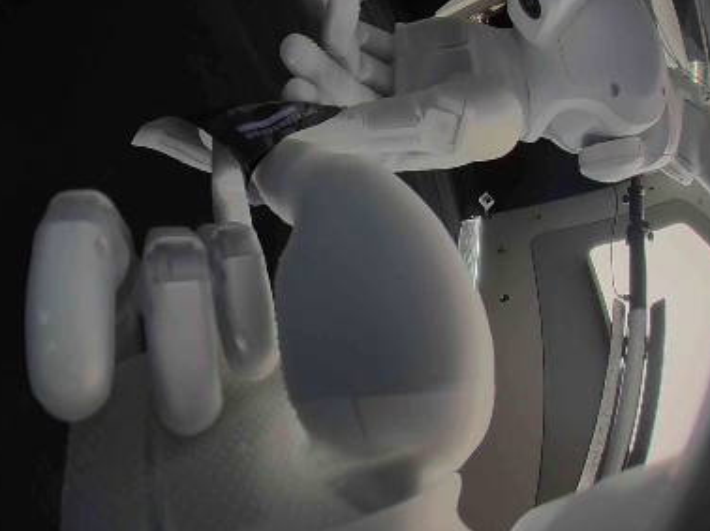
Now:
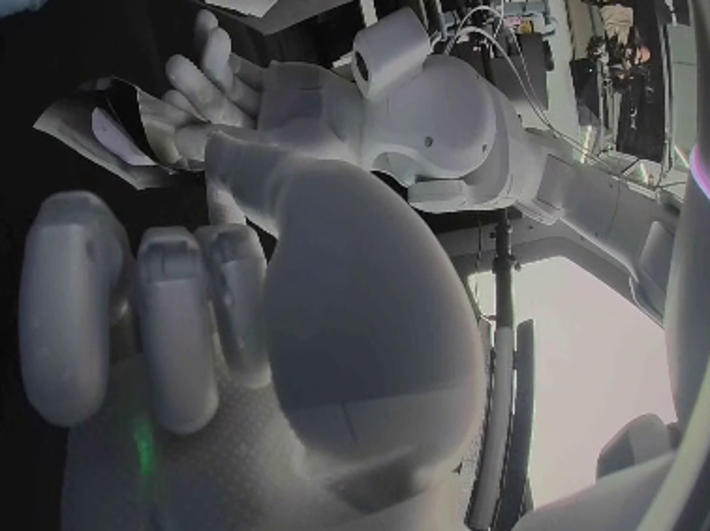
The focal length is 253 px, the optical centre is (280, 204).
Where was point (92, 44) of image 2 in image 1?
[187, 45]
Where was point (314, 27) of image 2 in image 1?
out of view
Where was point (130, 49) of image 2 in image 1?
[225, 43]
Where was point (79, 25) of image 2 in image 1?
[171, 30]
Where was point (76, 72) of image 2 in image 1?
[175, 74]
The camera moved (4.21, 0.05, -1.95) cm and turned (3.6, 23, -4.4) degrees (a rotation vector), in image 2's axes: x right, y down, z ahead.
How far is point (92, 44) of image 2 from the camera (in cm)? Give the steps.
Match in image 1: (187, 45)
Lens distortion: too large to triangulate
Estimated depth ≈ 46.9 cm
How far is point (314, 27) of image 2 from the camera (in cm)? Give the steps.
Match in image 1: out of view, so can't triangulate
Estimated depth ≈ 254.4 cm
